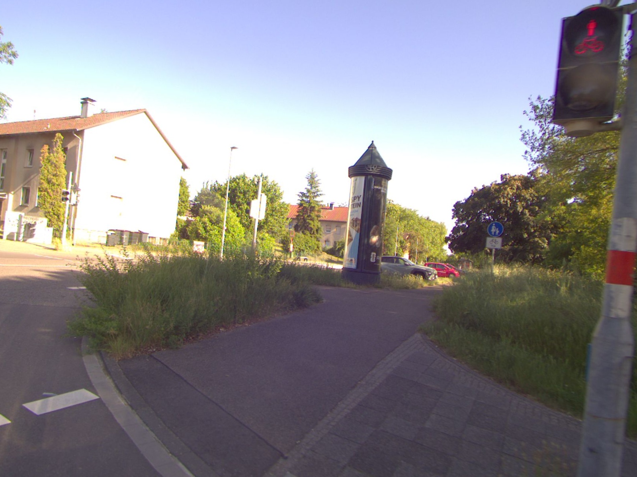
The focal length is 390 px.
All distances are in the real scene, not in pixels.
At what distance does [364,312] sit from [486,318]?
90.0 inches

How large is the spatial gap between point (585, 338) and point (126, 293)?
6515 millimetres

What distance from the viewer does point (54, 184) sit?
68.7ft

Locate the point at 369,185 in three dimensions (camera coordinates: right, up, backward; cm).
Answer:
(191, 192, -1495)

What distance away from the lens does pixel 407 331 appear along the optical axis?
6559mm

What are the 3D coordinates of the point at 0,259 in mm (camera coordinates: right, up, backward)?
(-10370, -661, -12230)

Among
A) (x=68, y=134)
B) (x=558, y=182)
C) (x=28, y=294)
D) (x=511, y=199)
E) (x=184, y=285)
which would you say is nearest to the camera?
(x=184, y=285)

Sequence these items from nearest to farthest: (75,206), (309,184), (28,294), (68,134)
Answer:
1. (28,294)
2. (75,206)
3. (68,134)
4. (309,184)

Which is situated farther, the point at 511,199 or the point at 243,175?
the point at 511,199

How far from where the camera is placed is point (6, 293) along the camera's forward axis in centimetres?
714

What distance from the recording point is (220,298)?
19.6 feet

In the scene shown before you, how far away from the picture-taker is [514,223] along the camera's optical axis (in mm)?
42255

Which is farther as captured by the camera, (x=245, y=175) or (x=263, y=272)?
(x=245, y=175)

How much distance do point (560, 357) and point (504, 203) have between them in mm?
39180

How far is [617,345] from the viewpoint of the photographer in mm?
5546

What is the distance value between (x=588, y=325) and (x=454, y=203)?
4462cm

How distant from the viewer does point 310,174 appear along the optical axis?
54856 mm

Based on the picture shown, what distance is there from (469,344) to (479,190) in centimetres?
4526

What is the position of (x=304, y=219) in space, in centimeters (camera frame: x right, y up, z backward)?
(-200, 262, -5554)

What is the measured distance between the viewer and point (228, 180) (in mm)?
38252

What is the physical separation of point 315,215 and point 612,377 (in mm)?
49492

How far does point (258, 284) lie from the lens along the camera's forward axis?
710 cm
